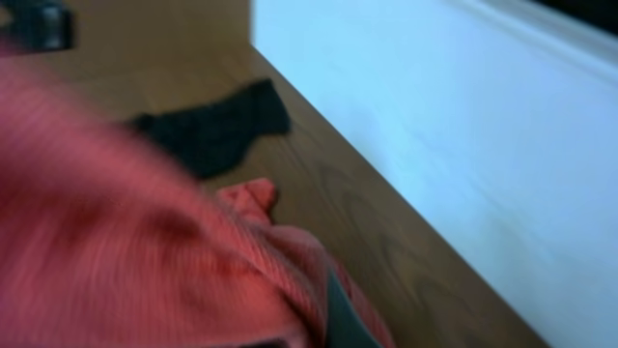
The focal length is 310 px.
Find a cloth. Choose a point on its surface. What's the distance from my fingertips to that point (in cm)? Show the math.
Where the fingertips would meet: at (305, 287), depth ~ 9.5 cm
Cloth: at (207, 133), depth ~ 67.5 cm
Ahead = object depth - fingertip depth = 67.5 - 9.5 = 58.0 cm
Right of the fingertips ~ -21.3 cm
Down from the fingertips ~ -11.8 cm
Distance = sqrt(ahead**2 + right**2 + down**2) = sqrt(58.0**2 + (-21.3)**2 + (-11.8)**2) = 62.9 cm
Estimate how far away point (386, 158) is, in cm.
65.1
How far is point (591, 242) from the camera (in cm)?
38.6
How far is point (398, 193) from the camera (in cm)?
65.2
